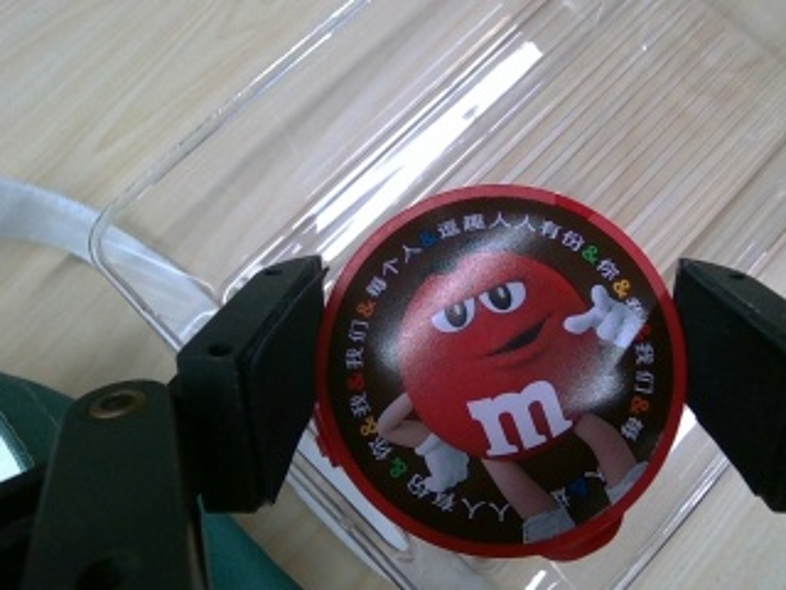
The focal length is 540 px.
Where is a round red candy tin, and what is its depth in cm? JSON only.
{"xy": [502, 347], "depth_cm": 8.3}
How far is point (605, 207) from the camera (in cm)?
22.7
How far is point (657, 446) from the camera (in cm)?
8.2
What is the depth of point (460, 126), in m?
0.23
